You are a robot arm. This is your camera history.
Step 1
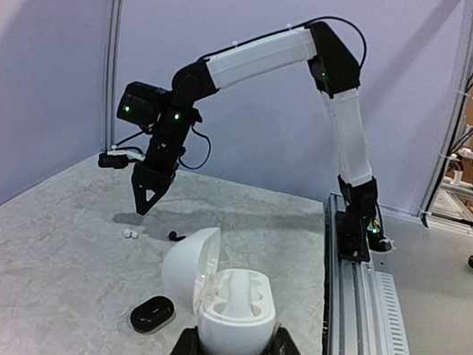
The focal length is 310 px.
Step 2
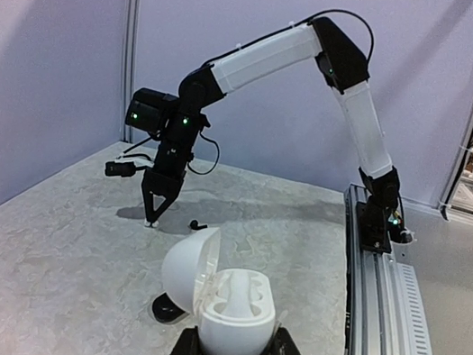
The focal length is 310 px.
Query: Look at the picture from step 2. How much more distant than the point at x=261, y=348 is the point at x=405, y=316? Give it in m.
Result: Roughly 0.326 metres farther from the camera.
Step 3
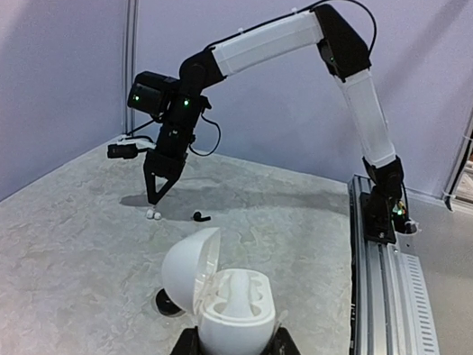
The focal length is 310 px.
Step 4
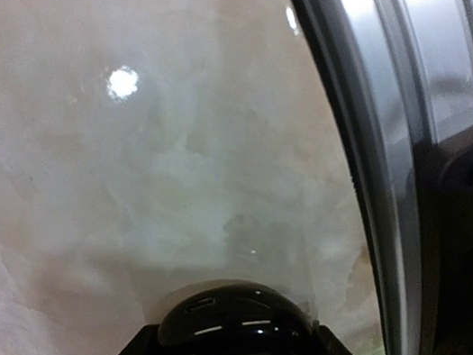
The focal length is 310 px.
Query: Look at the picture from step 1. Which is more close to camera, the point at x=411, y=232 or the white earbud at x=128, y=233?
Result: It's the white earbud at x=128, y=233.
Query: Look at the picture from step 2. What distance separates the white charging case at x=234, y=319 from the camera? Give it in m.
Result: 0.080 metres from the camera.
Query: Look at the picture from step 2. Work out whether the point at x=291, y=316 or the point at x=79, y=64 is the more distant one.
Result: Farther: the point at x=79, y=64
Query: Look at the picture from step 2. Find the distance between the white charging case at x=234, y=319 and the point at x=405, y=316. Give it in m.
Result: They're about 0.461 metres apart.
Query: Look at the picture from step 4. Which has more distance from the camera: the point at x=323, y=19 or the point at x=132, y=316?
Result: The point at x=132, y=316 is farther.
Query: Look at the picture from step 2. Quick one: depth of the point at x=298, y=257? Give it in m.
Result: It's 0.529 metres away.
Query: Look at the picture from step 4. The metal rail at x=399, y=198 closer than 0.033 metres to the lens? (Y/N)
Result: N
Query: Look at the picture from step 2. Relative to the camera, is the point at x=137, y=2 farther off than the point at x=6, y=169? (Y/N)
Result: Y
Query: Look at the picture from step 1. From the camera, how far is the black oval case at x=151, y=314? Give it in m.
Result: It's roughly 0.368 metres from the lens.
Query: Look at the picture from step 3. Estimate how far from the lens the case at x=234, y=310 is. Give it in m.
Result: It's roughly 0.082 metres from the lens.
